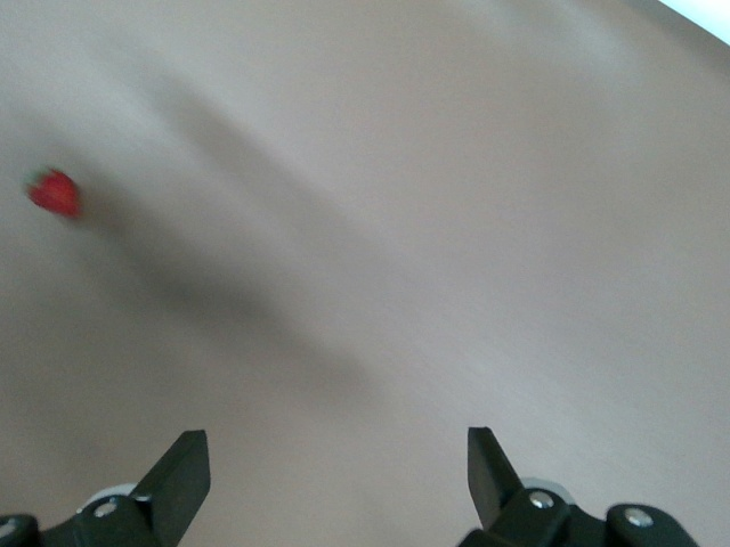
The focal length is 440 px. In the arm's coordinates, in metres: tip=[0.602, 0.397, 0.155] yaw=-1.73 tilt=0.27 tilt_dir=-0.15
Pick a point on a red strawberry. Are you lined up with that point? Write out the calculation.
Red strawberry: at (54, 193)
Where the gripper would land: (352, 392)
Error right in the image: about -0.212 m
Error up in the image: about 0.145 m
Image right, in the arm's axes = (cos(yaw), sin(yaw)) = (cos(-1.73), sin(-1.73)) = (-0.159, -0.987)
Image up, in the arm's axes = (-sin(yaw), cos(yaw)) = (0.987, -0.159)
Move = error right * image right + error up * image up = -0.212 * (-0.159, -0.987) + 0.145 * (0.987, -0.159) = (0.177, 0.186) m
Goal = tip + move = (0.602, 0.397) + (0.177, 0.186) = (0.779, 0.583) m
Distance to move = sqrt(0.177^2 + 0.186^2) = 0.257 m
Lined up (within 0.02 m)? 0.257 >= 0.02, so no
